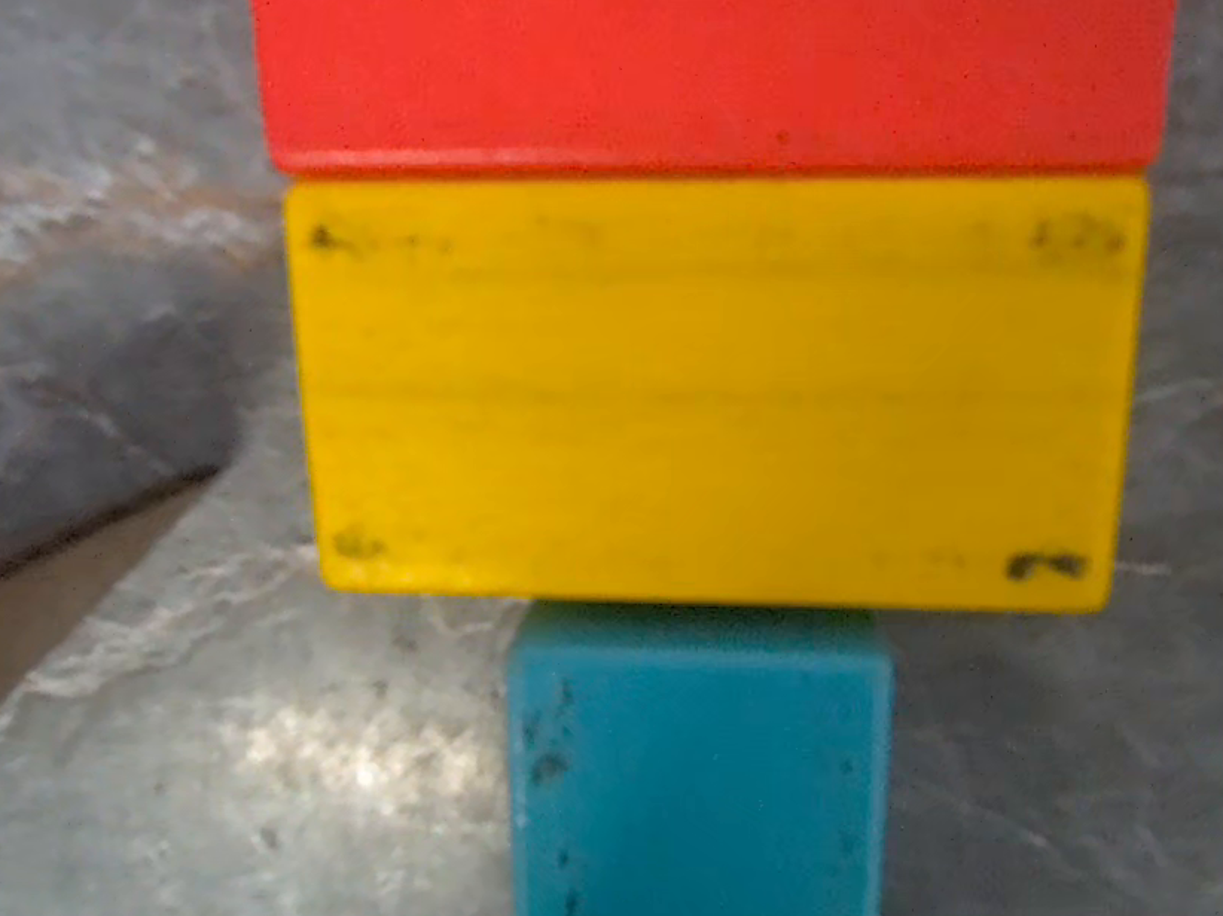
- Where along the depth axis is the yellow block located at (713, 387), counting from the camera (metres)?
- 0.070 metres
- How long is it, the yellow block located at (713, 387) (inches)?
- 2.3 inches
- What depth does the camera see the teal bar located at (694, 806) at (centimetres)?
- 7.5 centimetres
